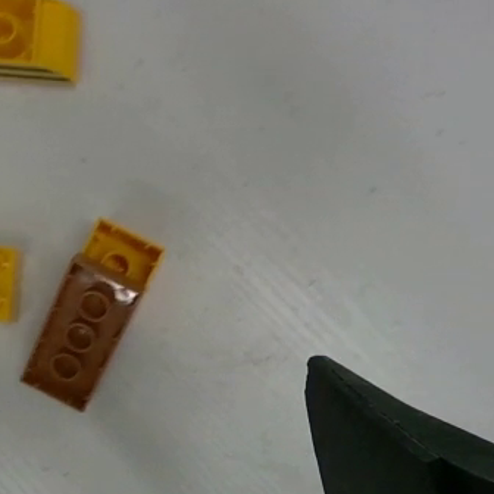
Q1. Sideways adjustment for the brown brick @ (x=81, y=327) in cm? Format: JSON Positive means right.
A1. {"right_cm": -3.0}

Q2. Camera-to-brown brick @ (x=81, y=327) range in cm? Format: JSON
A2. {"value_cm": 23.9}

